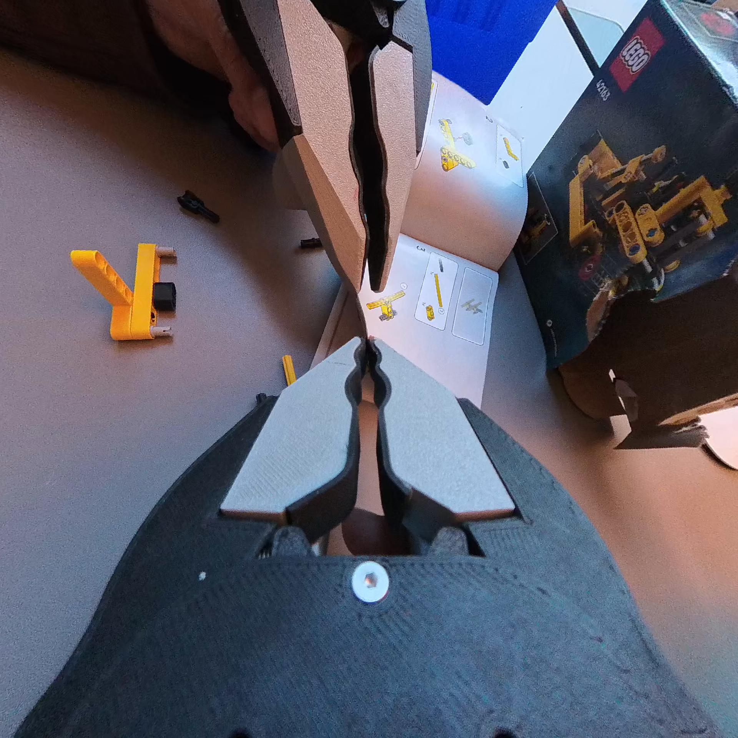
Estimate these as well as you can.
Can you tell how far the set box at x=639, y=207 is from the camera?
15.1 cm
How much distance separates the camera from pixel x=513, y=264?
23.4 cm
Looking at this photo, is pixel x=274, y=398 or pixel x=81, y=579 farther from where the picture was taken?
pixel x=81, y=579
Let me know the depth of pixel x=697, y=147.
12.8 cm
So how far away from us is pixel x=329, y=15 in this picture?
12.5 cm
